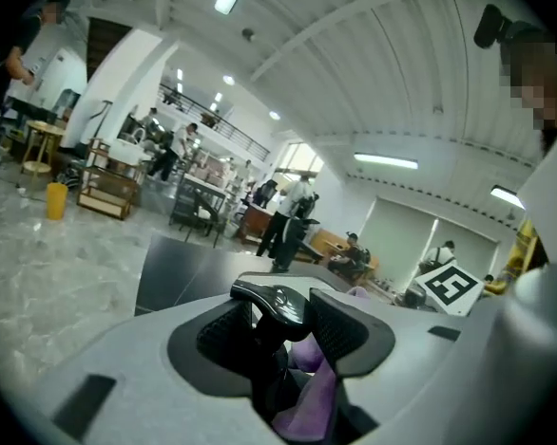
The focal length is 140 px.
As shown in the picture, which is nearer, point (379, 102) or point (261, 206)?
point (379, 102)

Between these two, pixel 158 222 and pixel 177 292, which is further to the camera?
pixel 158 222

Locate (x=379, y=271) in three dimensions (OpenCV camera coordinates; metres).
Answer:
(2.587, 1.275, 3.144)

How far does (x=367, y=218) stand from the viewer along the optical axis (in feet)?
12.20

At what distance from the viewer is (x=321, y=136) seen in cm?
297.0

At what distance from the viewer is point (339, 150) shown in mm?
3194

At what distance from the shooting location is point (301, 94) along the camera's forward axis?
6.584 ft

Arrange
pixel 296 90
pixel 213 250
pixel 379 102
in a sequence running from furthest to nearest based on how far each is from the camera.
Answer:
pixel 296 90 → pixel 379 102 → pixel 213 250

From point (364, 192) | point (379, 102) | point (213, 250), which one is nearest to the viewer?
point (213, 250)

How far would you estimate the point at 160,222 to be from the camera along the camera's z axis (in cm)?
175.1

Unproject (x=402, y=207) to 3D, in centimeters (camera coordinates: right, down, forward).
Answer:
(328.5, -39.6, 311.0)

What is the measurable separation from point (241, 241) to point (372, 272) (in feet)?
11.00

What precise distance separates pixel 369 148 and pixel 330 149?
44.56 inches

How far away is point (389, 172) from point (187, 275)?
406.3 cm

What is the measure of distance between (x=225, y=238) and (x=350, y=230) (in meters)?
3.41

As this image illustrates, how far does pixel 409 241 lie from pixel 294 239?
395.7cm

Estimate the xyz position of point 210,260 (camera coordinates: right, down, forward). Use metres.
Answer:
(-0.166, 0.094, 0.328)

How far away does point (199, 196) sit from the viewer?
1693 millimetres

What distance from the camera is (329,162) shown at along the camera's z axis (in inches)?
143.87

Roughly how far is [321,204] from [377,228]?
79.48 inches

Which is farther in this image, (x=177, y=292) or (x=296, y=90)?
(x=296, y=90)

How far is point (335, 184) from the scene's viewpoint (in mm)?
4730

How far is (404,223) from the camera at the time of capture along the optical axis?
299.7 centimetres
